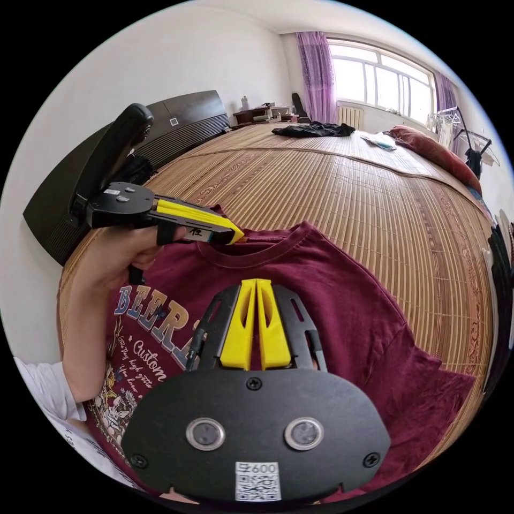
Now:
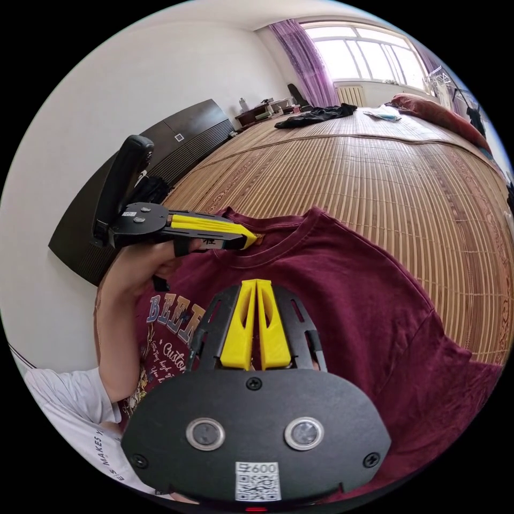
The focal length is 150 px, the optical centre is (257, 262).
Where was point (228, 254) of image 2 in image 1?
[213, 250]
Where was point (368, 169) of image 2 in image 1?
[358, 192]
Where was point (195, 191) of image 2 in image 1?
[180, 179]
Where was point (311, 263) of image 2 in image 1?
[300, 272]
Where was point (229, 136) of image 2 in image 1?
[223, 131]
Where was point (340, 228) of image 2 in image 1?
[329, 244]
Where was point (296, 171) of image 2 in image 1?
[290, 180]
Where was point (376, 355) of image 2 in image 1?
[356, 361]
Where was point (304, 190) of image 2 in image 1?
[297, 201]
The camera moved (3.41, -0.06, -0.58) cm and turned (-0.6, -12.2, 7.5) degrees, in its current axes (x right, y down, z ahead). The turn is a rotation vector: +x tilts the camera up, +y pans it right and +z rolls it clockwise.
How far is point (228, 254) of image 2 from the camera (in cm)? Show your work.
Match in image 1: (213, 250)
Lens distortion: small
Without the rotation = (213, 250) rotated by (0.6, 12.2, -7.5) degrees = (245, 252)
Parallax in x = 245 - 228 = 17 px
Pixels from centre = 245 - 257 = -12 px
Depth = (focal length * move right - pixels from centre * move ahead) / parallax = (150 * 3.41 - (-12) * (-0.58)) / 17 = (511.5 - 6.96) / 17 = 504.54 / 17 = 29.7 cm
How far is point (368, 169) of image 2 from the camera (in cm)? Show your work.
Match in image 1: (358, 192)
Lens distortion: too large to triangulate
Depth by eye ~ 26.6 cm
